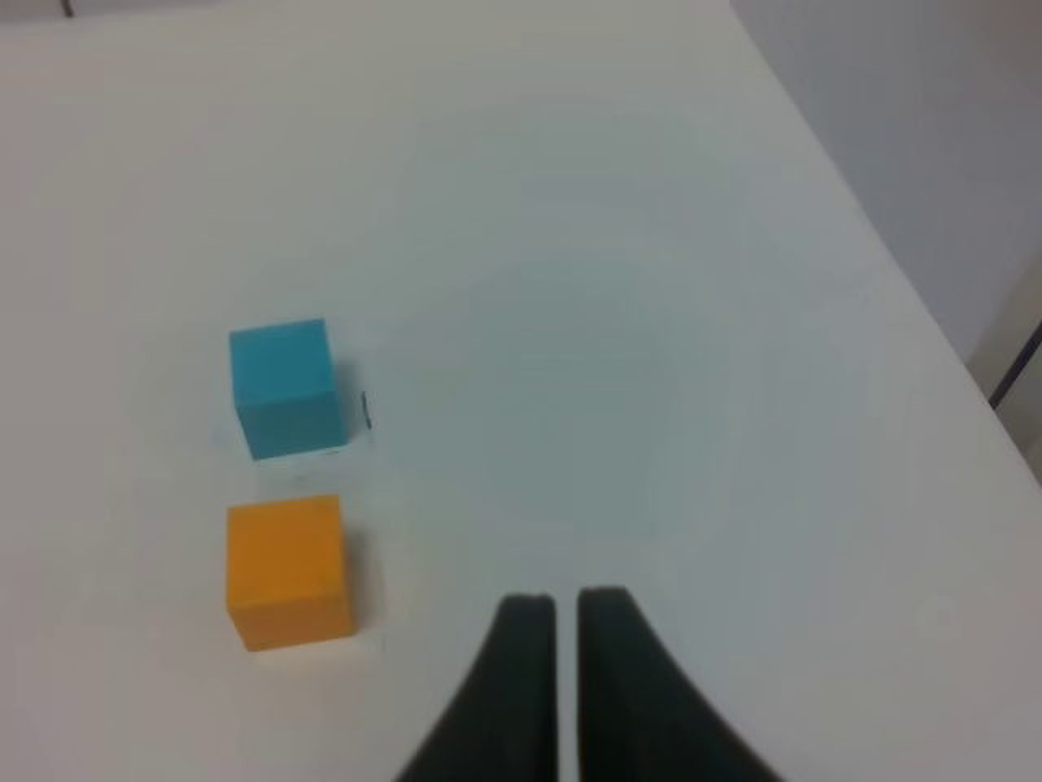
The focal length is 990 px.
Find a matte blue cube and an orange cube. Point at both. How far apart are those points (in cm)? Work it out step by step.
Matte blue cube: at (284, 382), depth ≈ 40.3 cm
Orange cube: at (287, 569), depth ≈ 35.5 cm
Difference in the image plane ≈ 6.9 cm
Depth difference = 40.3 - 35.5 = 4.8 cm
Distance = sqrt(difference in the image plane^2 + depth difference^2) = sqrt(6.9^2 + 4.8^2) = 8.4 cm
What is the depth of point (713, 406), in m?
0.454
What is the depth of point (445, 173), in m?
0.556
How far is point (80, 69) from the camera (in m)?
0.608
